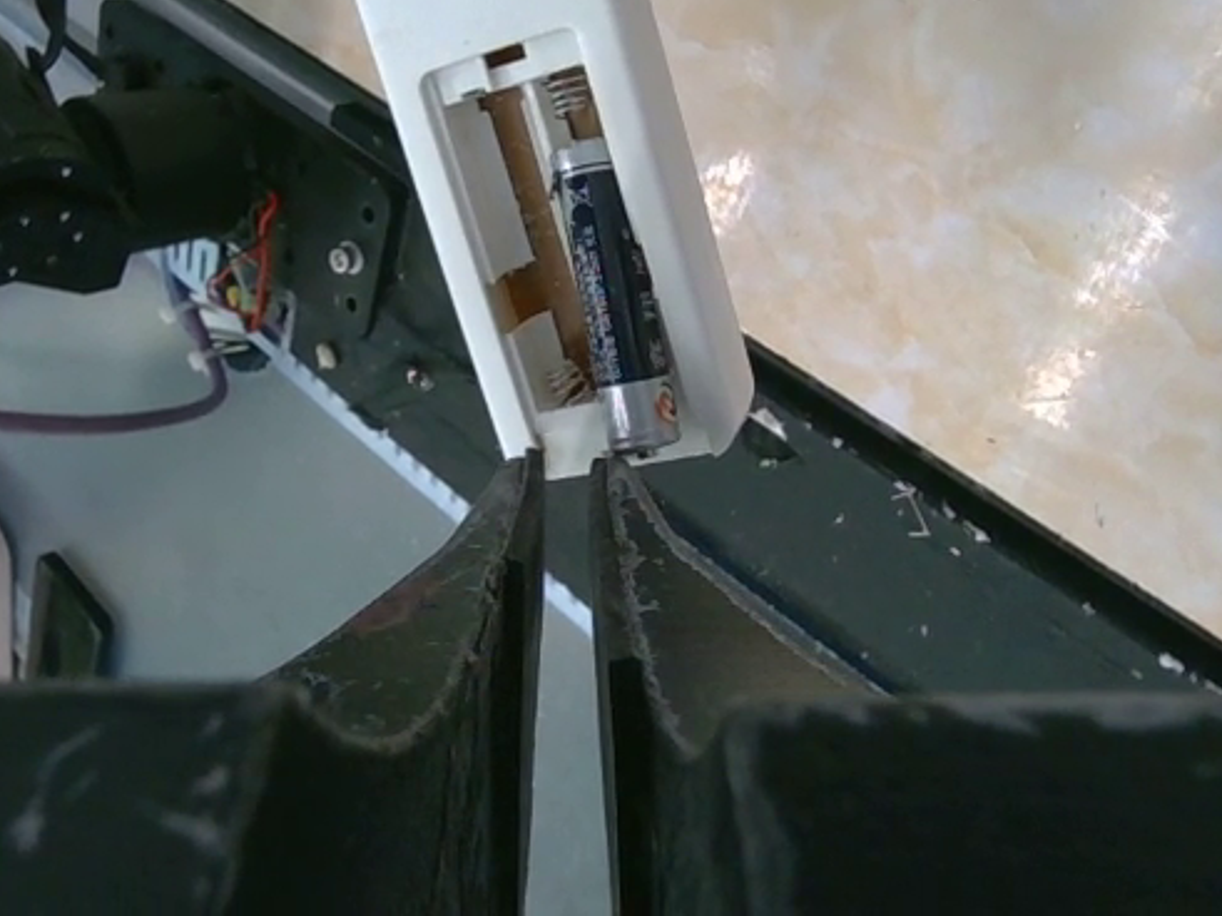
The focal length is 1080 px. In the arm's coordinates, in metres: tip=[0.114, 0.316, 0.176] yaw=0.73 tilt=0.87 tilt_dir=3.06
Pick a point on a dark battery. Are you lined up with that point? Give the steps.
Dark battery: at (628, 342)
Where the gripper would land, going straight down: (591, 462)
Error right in the image: about 0.006 m
Error up in the image: about 0.019 m
Image right, in the arm's axes = (cos(yaw), sin(yaw)) = (cos(0.73), sin(0.73)) = (0.745, 0.667)
Image up, in the arm's axes = (-sin(yaw), cos(yaw)) = (-0.667, 0.745)
Move = error right * image right + error up * image up = 0.006 * (0.745, 0.667) + 0.019 * (-0.667, 0.745) = (-0.008, 0.018) m
Goal = tip + move = (0.114, 0.316) + (-0.008, 0.018) = (0.106, 0.334) m
Length of the move = sqrt((-0.008)^2 + 0.018^2) = 0.01970 m
Lined up (within 0.02 m)? 0.01970 < 0.02, so yes
